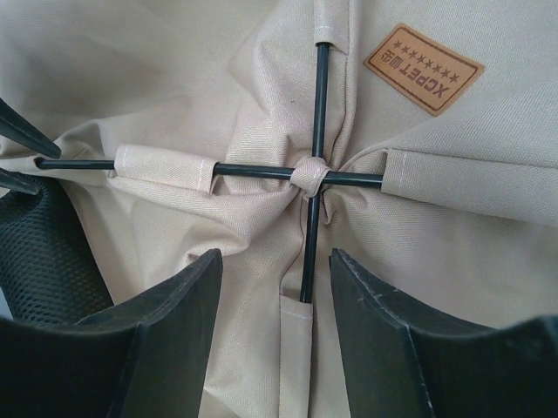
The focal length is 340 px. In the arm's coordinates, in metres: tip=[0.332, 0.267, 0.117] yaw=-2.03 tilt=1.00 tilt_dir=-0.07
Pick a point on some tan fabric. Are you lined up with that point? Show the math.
Tan fabric: at (173, 87)
Spot straight below the gripper: (302, 252)
Gap right in the picture ~ -0.116 m
Gap up in the picture ~ 0.113 m
Picture right, in the arm's axes = (cos(yaw), sin(yaw)) = (cos(-2.03), sin(-2.03)) = (-0.443, -0.896)
Picture up, in the arm's axes = (-sin(yaw), cos(yaw)) = (0.896, -0.443)
Move = gap right * picture right + gap up * picture up = -0.116 * (-0.443, -0.896) + 0.113 * (0.896, -0.443) = (0.153, 0.054) m
New position = tip + move = (0.332, 0.267) + (0.153, 0.054) = (0.485, 0.321) m
Length of the move = sqrt(0.153**2 + 0.054**2) = 0.162 m
Lined up (within 0.02 m)? 0.162 >= 0.02, so no
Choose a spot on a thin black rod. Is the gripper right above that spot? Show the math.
Thin black rod: at (318, 138)
Spot straight below the gripper: (302, 252)
Gap right in the picture ~ 0.008 m
Gap up in the picture ~ 0.056 m
Picture right, in the arm's axes = (cos(yaw), sin(yaw)) = (cos(-2.03), sin(-2.03)) = (-0.443, -0.896)
Picture up, in the arm's axes = (-sin(yaw), cos(yaw)) = (0.896, -0.443)
Move = gap right * picture right + gap up * picture up = 0.008 * (-0.443, -0.896) + 0.056 * (0.896, -0.443) = (0.047, -0.032) m
New position = tip + move = (0.332, 0.267) + (0.047, -0.032) = (0.379, 0.235) m
Length of the move = sqrt(0.047**2 + (-0.032)**2) = 0.057 m
Lined up (within 0.02 m)? 0.057 >= 0.02, so no
